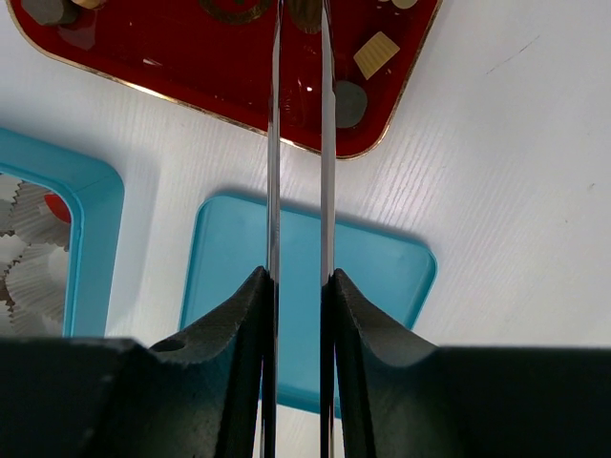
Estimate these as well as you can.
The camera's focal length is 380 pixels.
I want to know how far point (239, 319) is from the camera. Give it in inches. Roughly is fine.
4 in
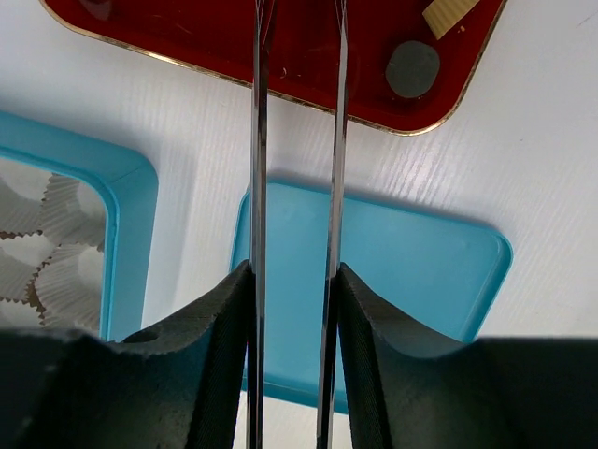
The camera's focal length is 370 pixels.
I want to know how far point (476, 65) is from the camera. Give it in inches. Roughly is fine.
7 in
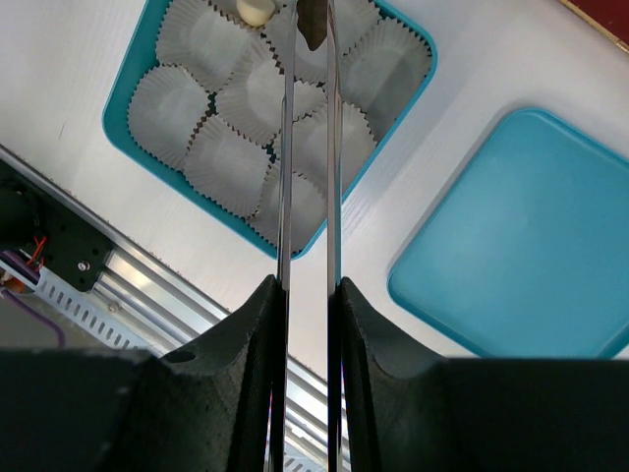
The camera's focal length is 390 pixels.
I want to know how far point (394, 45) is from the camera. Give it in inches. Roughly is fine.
11 in
